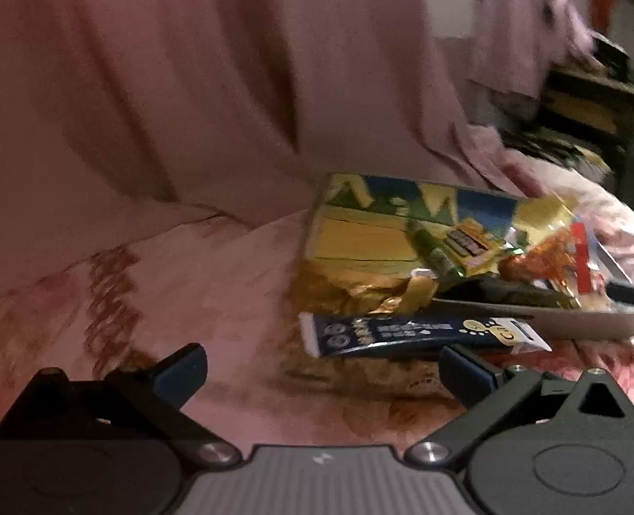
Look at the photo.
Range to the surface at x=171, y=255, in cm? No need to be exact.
About 34 cm from the camera.
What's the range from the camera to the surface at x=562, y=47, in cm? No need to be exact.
Close to 65 cm.
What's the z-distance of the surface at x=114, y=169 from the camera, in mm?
Approximately 402 mm.
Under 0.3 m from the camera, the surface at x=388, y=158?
Nope
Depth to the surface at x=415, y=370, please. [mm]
About 209 mm from the camera.
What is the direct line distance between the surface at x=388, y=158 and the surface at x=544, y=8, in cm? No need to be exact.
67 cm
